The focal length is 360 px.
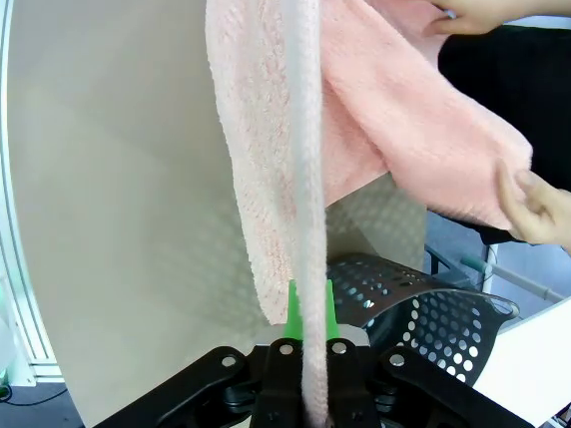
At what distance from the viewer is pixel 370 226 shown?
1.724 ft

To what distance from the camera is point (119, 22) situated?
36.9 centimetres

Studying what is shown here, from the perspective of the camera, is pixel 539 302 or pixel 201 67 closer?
pixel 201 67

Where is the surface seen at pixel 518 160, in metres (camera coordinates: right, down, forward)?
(0.248, -0.057, 0.327)

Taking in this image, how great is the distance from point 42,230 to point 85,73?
0.21m

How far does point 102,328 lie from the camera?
0.45m

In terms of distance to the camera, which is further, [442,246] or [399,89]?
[442,246]

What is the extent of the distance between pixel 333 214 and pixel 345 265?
75 millimetres

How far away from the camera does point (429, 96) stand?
37.0 centimetres

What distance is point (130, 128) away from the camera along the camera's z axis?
0.41 meters

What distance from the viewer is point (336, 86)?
41.5 cm

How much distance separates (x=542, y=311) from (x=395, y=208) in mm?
628

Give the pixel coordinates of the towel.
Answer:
(278, 145)

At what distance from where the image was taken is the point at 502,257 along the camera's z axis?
1774mm

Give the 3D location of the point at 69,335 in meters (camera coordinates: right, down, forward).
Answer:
(-0.311, 0.174, 0.434)

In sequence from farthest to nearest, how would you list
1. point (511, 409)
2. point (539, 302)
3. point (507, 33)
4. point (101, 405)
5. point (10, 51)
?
point (539, 302)
point (511, 409)
point (101, 405)
point (507, 33)
point (10, 51)

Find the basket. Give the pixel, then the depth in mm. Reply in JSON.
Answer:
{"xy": [426, 314], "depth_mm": 503}

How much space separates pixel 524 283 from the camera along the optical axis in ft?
5.63

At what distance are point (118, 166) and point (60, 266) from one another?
159 mm
